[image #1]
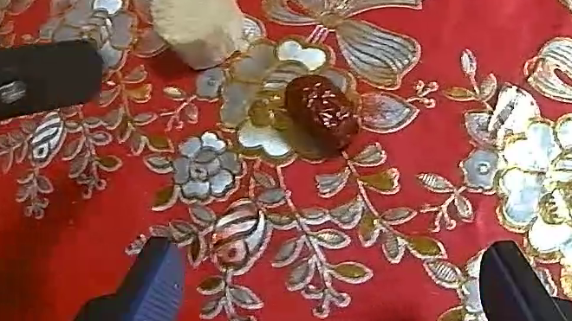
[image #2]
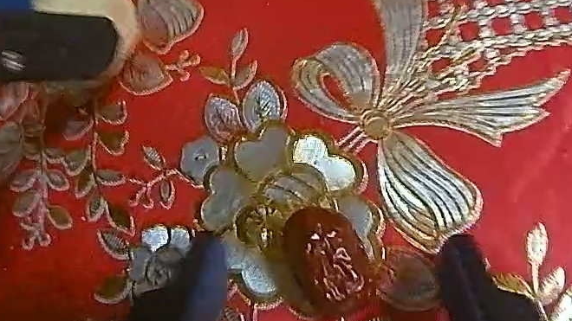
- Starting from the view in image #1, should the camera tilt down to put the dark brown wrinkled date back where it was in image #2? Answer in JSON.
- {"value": "no"}
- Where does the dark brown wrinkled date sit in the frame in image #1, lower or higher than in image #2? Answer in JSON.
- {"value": "higher"}
